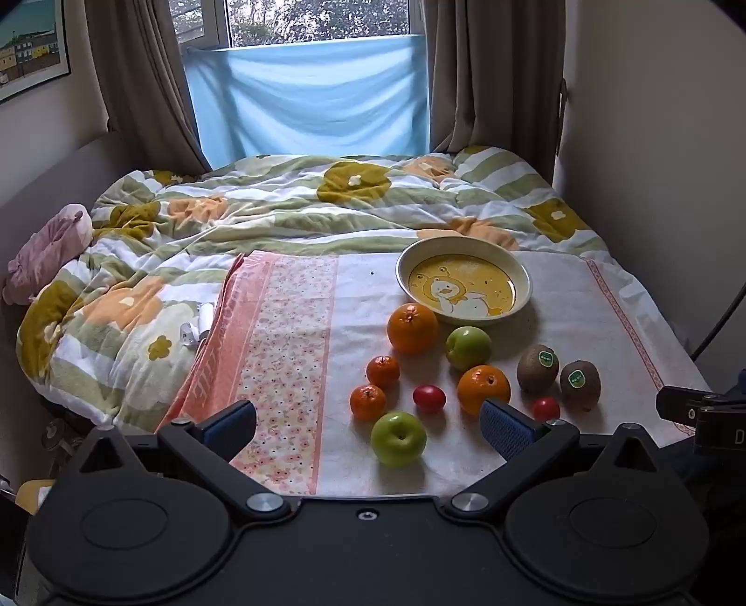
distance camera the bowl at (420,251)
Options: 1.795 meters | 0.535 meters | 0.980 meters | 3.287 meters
0.535 meters

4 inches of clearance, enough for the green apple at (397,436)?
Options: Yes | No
Yes

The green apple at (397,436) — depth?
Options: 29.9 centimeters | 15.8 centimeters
29.9 centimeters

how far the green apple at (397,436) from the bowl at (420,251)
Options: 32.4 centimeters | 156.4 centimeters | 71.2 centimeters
32.4 centimeters

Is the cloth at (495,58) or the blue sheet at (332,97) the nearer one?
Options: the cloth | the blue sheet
the cloth

